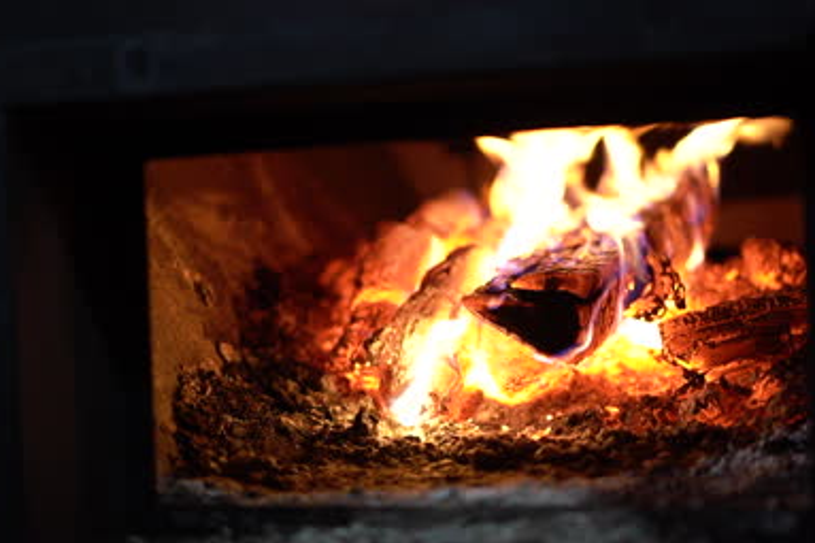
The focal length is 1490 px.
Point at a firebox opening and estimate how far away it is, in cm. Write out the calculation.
Pixel: (484, 316)
Edge pixels: (152, 328), (803, 303)
Apparent size = √((803 - 152)² + (328 - 303)²) = 651 px
Actual size ≈ 40.7 cm
Depth = focal length × actual size / apparent size = 1490 × 40.7 / 651 = 93.2 cm
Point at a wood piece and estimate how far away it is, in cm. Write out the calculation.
Pixel: (601, 277)
Edge pixels: (501, 328), (711, 216)
Apparent size = √((711 - 501)² + (328 - 216)²) = 238 px
Actual size ≈ 14.7 cm
Depth = focal length × actual size / apparent size = 1490 × 14.7 / 238 = 92.0 cm
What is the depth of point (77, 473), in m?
0.80
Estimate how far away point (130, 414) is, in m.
0.83
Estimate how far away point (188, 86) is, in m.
0.74
